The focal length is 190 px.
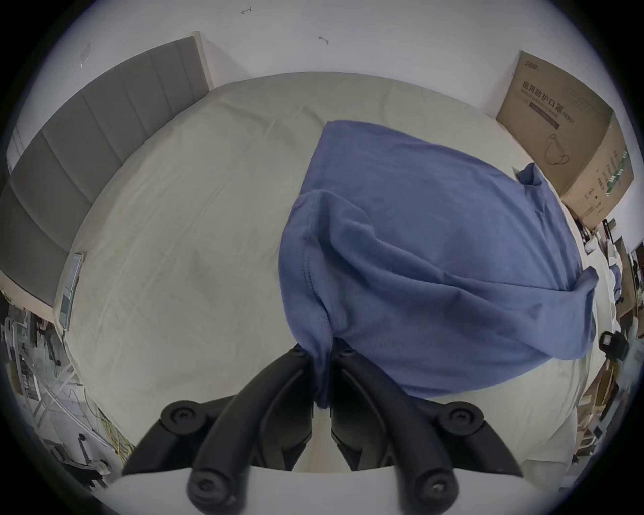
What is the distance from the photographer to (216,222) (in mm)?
188

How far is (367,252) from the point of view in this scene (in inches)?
6.28

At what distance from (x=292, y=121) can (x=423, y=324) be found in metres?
0.368

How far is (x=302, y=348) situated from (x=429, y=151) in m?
0.319

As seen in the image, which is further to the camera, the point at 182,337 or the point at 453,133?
the point at 453,133

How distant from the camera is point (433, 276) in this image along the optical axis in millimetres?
151

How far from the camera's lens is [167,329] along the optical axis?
0.449 feet

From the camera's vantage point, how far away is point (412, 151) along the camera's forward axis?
23.8cm

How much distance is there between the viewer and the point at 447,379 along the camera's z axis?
4.53 inches

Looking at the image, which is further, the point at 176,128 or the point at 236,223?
the point at 176,128

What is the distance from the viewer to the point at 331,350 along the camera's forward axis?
0.291 ft

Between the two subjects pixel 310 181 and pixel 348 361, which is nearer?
pixel 348 361

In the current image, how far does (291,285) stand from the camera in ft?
0.495

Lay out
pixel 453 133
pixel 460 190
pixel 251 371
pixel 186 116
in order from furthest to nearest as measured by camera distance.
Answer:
pixel 186 116
pixel 453 133
pixel 460 190
pixel 251 371

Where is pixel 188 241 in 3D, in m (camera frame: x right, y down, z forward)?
(-0.150, -0.018, 0.179)

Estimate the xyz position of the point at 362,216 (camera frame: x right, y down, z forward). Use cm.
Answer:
(3.9, -4.1, 18.2)

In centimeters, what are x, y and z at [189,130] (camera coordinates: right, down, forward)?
(-33.3, -32.1, 32.9)

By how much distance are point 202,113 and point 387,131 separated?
53.3cm

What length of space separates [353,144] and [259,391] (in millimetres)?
293

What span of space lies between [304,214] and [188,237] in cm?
13.5

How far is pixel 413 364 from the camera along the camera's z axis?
0.408 ft

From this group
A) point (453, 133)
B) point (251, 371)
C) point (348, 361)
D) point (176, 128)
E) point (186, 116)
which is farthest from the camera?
point (186, 116)

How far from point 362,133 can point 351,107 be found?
0.148 meters
